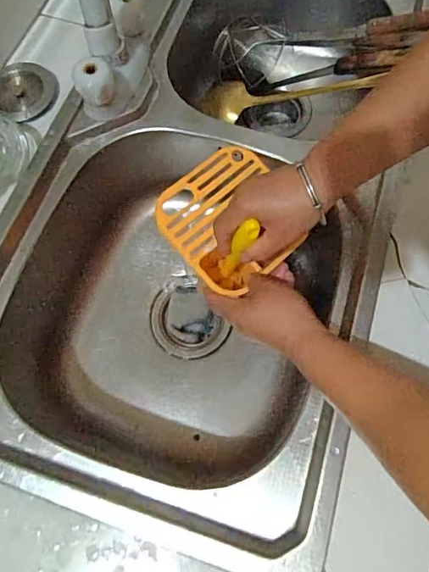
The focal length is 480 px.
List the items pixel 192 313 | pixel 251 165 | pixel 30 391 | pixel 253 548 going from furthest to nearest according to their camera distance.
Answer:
pixel 192 313
pixel 30 391
pixel 251 165
pixel 253 548

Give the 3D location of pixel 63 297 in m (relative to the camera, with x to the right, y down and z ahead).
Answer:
(-0.201, 0.006, 0.676)

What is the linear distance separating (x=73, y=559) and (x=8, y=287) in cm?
26.2

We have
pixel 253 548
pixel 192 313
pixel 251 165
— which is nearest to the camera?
pixel 253 548

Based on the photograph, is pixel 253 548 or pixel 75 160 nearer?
pixel 253 548

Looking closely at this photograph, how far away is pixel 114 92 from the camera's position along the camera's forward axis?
0.518 metres

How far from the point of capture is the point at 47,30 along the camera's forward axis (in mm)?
614

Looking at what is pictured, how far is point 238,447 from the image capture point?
2.032 feet

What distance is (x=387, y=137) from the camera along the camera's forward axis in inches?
14.79

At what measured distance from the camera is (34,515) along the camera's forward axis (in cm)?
45.6

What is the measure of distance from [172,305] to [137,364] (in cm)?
8.9

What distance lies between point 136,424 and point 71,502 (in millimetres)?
177

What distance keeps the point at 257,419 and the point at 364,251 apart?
25.7 centimetres

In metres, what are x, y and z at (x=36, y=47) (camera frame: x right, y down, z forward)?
(-0.234, -0.321, 0.614)

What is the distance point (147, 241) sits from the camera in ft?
2.314

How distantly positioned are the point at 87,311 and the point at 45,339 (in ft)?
0.203

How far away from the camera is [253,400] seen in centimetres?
64.8

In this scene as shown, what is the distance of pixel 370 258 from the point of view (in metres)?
0.493

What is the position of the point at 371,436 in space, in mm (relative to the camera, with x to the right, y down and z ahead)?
(116, 105, 368)

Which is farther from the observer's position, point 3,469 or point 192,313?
point 192,313

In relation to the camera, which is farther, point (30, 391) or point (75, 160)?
point (30, 391)

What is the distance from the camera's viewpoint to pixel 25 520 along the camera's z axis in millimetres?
455

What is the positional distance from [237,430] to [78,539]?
23.3cm
